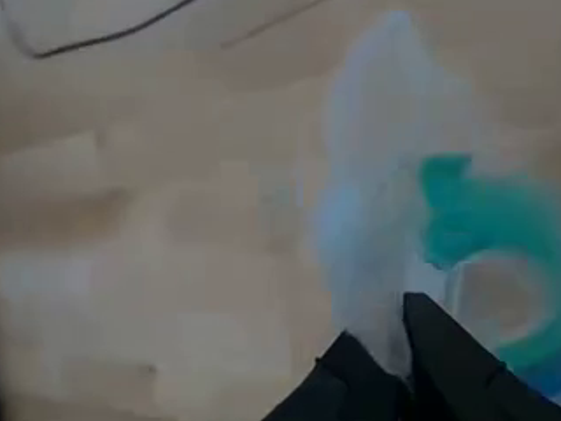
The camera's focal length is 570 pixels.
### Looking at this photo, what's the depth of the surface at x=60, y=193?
46.4 cm.

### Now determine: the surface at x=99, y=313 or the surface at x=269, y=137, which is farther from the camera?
The surface at x=99, y=313.

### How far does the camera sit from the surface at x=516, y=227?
25.1 cm.

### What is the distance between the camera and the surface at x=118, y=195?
42.1 cm.

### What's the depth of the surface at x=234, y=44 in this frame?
33.5 cm.

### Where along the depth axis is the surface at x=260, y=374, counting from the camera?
36.6 cm.

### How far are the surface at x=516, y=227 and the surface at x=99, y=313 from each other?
33.4 cm.

